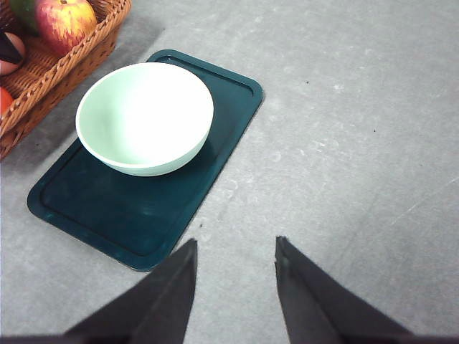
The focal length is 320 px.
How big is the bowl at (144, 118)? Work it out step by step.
Actual size ≈ 13.4 cm
Edges: (89, 88), (202, 145)
Size in the image = √((202 − 89)² + (145 − 88)²) = 127 px
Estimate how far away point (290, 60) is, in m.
0.450
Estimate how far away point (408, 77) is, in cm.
44.0
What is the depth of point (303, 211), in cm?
34.4
